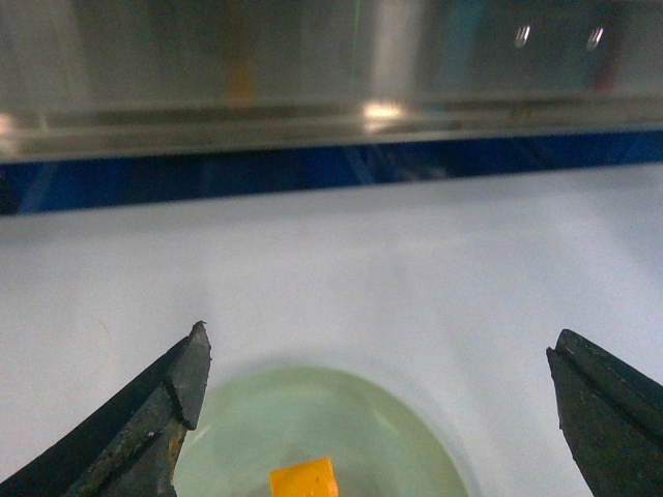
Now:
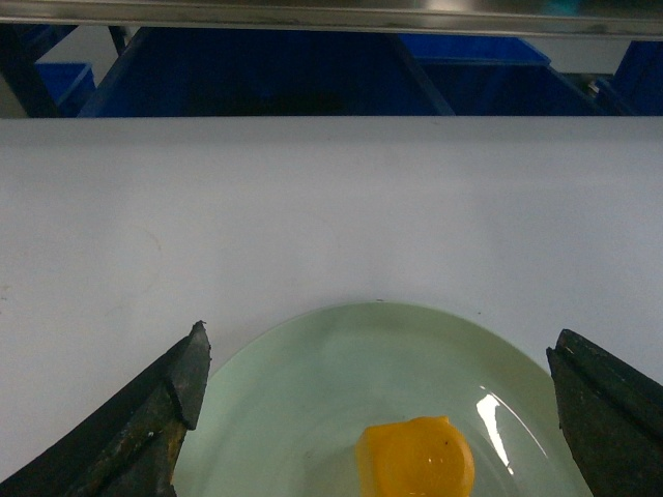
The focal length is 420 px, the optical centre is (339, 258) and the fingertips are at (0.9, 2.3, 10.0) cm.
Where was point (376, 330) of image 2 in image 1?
[286, 390]
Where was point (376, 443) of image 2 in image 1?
[276, 483]
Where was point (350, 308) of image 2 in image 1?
[264, 375]
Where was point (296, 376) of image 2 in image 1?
[223, 432]
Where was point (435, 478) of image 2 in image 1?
out of view
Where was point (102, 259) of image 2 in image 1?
[57, 346]
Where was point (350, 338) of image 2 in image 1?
[265, 397]
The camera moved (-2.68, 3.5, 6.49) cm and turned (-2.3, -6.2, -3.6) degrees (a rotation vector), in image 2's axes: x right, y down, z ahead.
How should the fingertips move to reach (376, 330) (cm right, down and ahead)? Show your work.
In image 1: (286, 390)
Lens distortion: small
Corrected for the turn = (286, 390) rotated by (2.3, 6.2, 3.6) degrees = (325, 369)
Shift in x = 325 - 376 = -51 px
Pixels from centre = 325 - 339 = -14 px
Depth = (focal length × move right - pixels from centre × move ahead) / shift = (420 × (-2.68) - (-14) × 6.49) / (-51) = (-1125.6 - (-90.86)) / (-51) = -1034.74 / (-51) = 20.3 cm
Right of the camera = (x - centre x) × depth / focal length = (376 - 339) × 20.3 / 420 = 1.8 cm
Down from the camera = (y - centre y) × depth / focal length = (330 - 258) × 20.3 / 420 = 3.5 cm
Offset = (right, down, depth) - fingertips = (1.8, 3.5, 20.3) - (0.9, 2.3, 10.0) = (0.9, 1.2, 10.3) cm
If I closed now, would that point be between the fingertips? no
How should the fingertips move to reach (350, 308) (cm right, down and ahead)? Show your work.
In image 1: (264, 375)
Lens distortion: small
Corrected for the turn = (264, 375) rotated by (2.3, 6.2, 3.6) degrees = (304, 352)
Shift in x = 304 - 350 = -46 px
Pixels from centre = 304 - 339 = -35 px
Depth = (focal length × move right - pixels from centre × move ahead) / shift = (420 × (-2.68) - (-35) × 6.49) / (-46) = (-1125.6 - (-227.15)) / (-46) = -898.45 / (-46) = 19.5 cm
Right of the camera = (x - centre x) × depth / focal length = (350 - 339) × 19.5 / 420 = 0.5 cm
Down from the camera = (y - centre y) × depth / focal length = (308 - 258) × 19.5 / 420 = 2.3 cm
Offset = (right, down, depth) - fingertips = (0.5, 2.3, 19.5) - (0.9, 2.3, 10.0) = (-0.4, 0.0, 9.5) cm
If I closed now, would that point be between the fingertips? no
